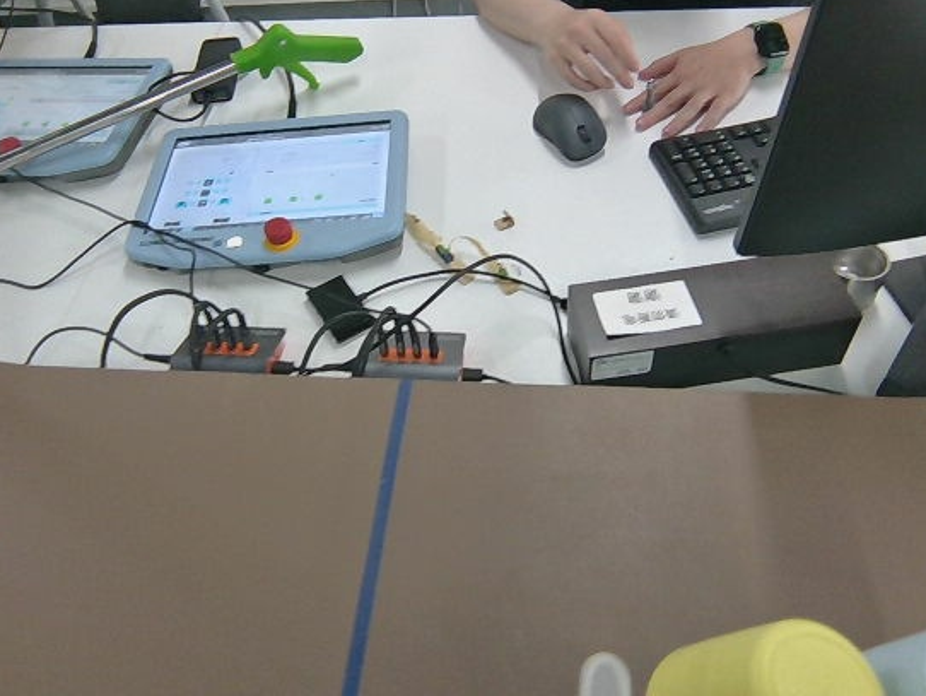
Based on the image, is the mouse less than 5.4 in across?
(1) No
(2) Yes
2
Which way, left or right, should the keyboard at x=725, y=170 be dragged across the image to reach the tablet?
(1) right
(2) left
2
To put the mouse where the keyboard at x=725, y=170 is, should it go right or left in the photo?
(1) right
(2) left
1
